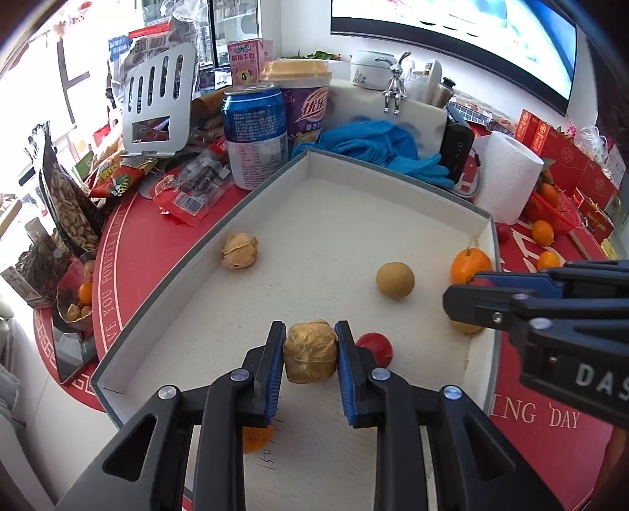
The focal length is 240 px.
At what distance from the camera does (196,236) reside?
8.40 inches

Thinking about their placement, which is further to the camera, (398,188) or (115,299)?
(398,188)

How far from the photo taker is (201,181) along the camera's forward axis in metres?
0.238

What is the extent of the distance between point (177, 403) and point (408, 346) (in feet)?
0.453

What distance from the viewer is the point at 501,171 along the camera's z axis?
195 millimetres

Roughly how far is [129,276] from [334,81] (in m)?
0.330

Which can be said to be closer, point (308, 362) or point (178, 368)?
point (308, 362)

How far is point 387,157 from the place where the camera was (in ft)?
0.820

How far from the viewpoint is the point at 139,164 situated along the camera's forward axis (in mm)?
262

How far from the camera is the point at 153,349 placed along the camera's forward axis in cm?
13.9

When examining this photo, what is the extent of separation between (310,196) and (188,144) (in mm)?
183

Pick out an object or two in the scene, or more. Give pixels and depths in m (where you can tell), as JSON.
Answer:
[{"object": "white floor", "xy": [49, 429]}, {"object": "tan lid", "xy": [297, 69], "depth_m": 0.181}, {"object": "smooth tan round fruit", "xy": [395, 280], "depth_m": 0.151}, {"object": "blue drink can", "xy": [255, 135], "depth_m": 0.196}]

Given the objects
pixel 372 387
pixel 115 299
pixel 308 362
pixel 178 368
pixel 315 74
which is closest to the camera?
pixel 372 387

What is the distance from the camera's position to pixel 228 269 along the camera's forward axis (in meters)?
0.183

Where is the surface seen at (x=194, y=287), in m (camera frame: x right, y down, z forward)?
(-0.084, 0.014, 0.163)

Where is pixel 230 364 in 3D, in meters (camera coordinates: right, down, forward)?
(-0.049, 0.060, 0.138)

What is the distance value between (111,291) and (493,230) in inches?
14.22

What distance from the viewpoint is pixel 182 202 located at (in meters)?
0.222
